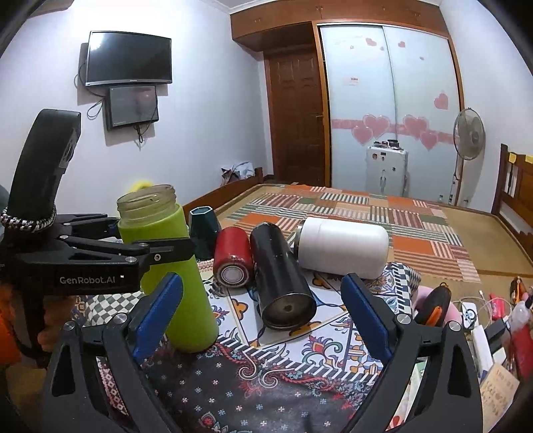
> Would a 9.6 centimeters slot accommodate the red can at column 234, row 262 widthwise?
Yes.
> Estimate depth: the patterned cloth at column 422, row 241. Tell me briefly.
It's 64.4 centimeters away.
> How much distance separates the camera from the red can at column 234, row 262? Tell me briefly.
I'd say 27.6 centimeters.
